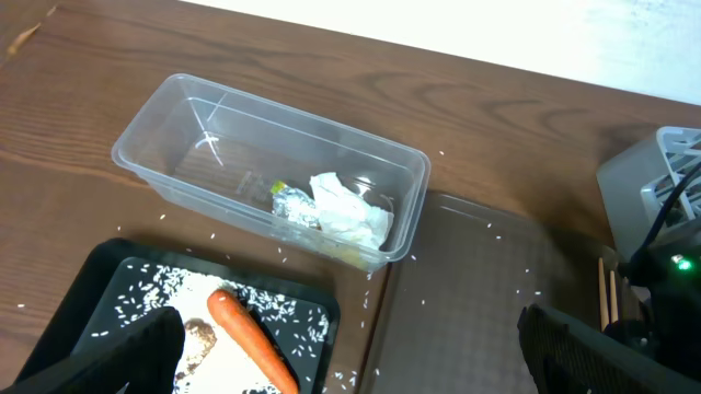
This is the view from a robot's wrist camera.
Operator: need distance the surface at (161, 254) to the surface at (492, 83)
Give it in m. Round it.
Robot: 0.55
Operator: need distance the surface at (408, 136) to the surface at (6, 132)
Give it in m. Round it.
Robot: 0.55
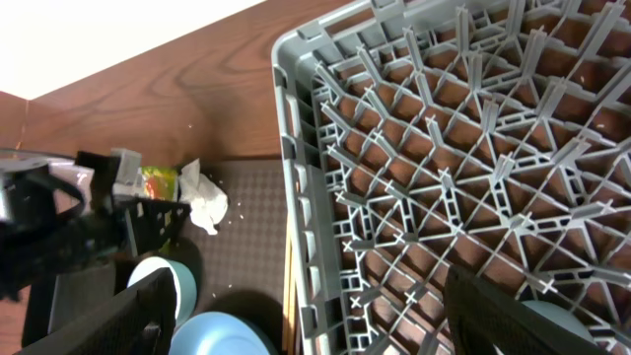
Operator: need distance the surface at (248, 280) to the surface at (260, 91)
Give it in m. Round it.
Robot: 0.30
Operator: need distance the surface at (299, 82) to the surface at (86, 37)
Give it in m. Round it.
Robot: 0.53
